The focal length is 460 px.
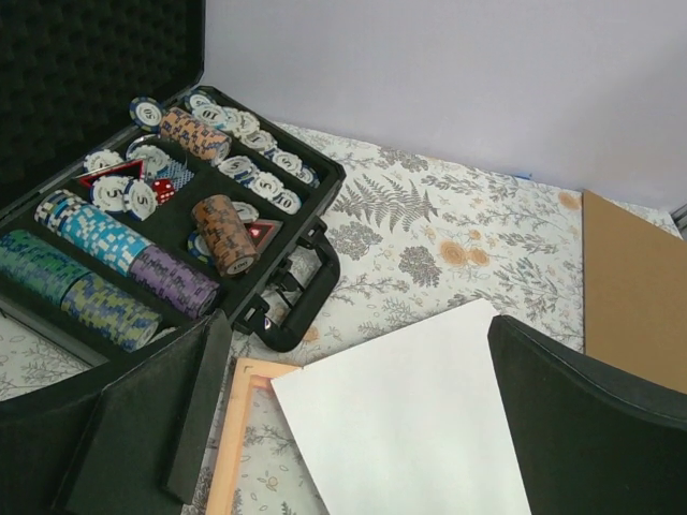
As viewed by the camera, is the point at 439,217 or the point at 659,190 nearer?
the point at 439,217

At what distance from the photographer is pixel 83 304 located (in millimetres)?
370

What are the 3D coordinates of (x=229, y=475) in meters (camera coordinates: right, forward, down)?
(-0.092, 0.373, 0.176)

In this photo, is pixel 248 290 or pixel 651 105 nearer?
pixel 248 290

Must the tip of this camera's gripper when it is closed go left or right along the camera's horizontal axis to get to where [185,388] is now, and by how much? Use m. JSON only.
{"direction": "left", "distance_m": 0.044}

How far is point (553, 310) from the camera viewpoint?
0.611 meters

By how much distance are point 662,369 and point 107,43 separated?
0.758 meters

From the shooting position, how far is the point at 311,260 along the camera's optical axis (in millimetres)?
523

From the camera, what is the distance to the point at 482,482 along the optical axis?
45.0 cm

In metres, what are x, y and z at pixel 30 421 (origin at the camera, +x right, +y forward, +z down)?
(-0.043, 0.065, 0.023)

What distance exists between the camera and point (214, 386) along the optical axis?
14.0cm

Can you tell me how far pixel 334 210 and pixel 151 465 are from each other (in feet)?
1.660

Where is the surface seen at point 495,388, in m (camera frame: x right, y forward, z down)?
(0.174, 0.516, 0.150)

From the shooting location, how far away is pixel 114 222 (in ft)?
1.353

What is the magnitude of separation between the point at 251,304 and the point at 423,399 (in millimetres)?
206

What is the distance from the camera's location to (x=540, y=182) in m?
0.776

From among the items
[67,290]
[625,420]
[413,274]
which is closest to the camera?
[625,420]

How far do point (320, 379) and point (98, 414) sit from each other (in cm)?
39.2

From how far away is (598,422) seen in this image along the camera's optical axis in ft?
0.257

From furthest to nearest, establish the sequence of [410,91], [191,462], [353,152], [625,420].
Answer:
[353,152] → [410,91] → [191,462] → [625,420]

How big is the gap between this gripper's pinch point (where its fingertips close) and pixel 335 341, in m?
0.349

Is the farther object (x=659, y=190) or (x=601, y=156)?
(x=659, y=190)

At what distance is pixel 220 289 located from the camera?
42.6 centimetres

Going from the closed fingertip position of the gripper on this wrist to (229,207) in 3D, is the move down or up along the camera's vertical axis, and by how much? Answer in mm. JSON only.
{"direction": "up", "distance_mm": 67}

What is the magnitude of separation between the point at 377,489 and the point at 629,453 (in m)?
0.394

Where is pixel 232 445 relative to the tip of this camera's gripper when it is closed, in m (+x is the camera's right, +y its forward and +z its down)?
(-0.097, 0.237, 0.137)

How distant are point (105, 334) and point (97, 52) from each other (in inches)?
9.48
